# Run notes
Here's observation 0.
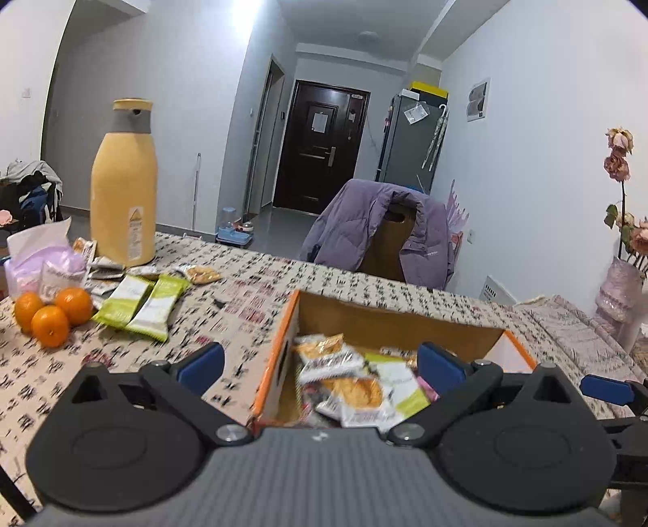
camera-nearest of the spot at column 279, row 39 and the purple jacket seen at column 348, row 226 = purple jacket seen at column 348, row 226
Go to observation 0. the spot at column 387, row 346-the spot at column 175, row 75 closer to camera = spot at column 387, row 346
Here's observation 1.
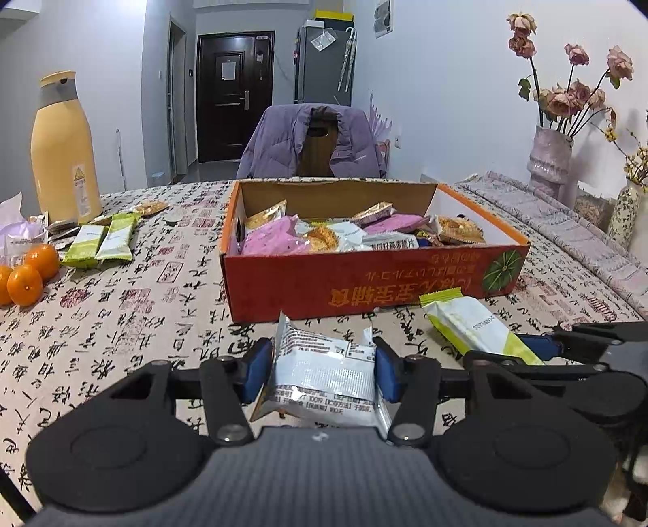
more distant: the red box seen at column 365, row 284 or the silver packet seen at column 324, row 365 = red box
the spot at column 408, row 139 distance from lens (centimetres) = 174.4
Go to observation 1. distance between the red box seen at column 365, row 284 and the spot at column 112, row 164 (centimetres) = 285.5
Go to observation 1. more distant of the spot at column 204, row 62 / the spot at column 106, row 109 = spot at column 204, row 62
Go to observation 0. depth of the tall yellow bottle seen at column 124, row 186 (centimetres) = 42.6
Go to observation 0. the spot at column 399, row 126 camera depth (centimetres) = 270.9
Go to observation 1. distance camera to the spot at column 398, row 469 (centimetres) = 4.7
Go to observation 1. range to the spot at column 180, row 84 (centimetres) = 307.2
